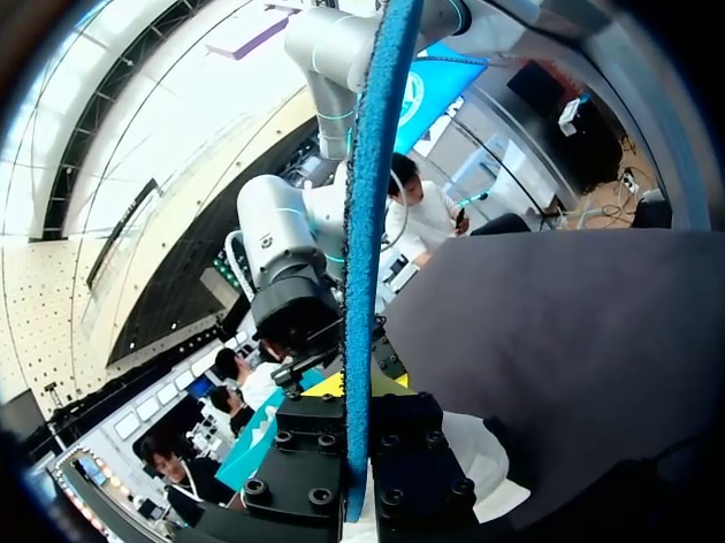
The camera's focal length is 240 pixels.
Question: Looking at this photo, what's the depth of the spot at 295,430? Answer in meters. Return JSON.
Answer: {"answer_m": 0.07}

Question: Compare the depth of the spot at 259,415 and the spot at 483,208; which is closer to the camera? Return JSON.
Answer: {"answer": "spot at 259,415"}

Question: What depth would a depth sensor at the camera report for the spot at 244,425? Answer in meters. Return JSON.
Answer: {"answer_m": 1.42}

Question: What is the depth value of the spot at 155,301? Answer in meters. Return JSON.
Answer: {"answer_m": 4.78}

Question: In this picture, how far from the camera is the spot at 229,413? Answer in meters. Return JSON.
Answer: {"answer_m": 1.48}

